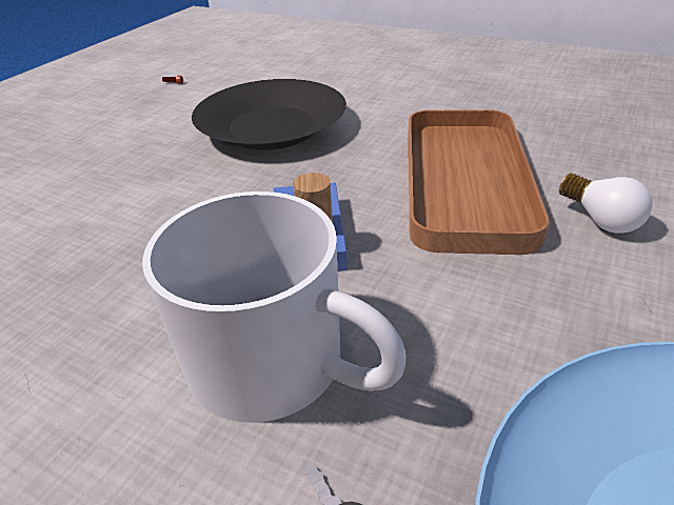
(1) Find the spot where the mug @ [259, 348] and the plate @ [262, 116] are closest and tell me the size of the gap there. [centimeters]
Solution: 16.2 centimeters.
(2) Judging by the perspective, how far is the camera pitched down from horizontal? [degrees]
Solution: 39 degrees.
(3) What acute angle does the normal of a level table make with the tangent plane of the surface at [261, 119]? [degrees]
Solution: 90 degrees.
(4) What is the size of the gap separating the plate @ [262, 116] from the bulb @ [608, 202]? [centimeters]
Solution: 18.9 centimeters.
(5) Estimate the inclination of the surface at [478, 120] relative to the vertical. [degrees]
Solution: 1 degree.
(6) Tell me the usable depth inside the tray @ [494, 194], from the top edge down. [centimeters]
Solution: 1.5 centimeters.
